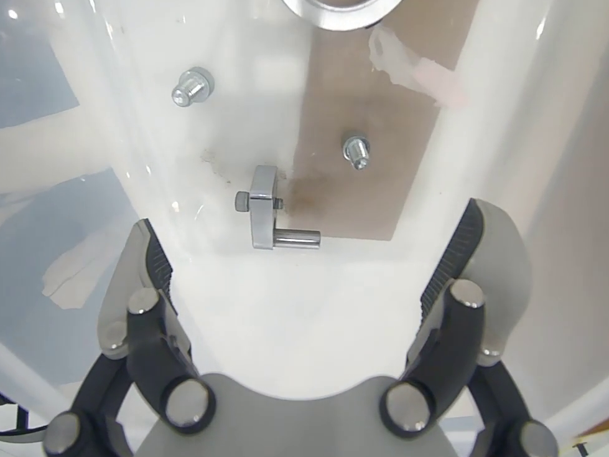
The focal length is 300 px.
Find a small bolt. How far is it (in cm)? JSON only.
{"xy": [194, 87], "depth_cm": 11.8}
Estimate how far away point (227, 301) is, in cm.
21.5
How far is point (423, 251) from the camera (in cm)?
19.1
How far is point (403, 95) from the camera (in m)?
0.13
